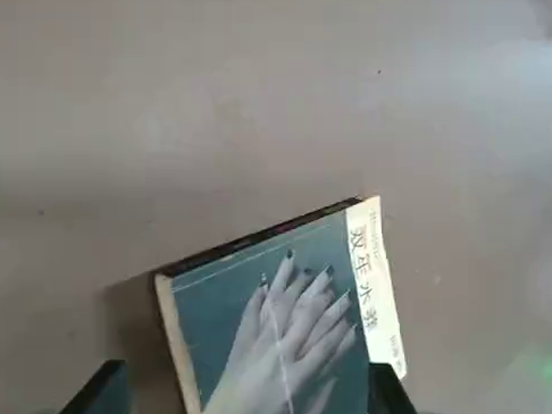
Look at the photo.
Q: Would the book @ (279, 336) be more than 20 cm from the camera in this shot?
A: yes
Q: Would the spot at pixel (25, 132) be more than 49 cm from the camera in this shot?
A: no
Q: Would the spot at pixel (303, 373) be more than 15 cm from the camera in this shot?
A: yes
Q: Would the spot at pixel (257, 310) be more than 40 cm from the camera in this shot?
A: no
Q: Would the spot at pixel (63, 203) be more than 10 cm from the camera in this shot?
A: yes
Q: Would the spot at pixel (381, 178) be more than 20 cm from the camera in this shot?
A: yes
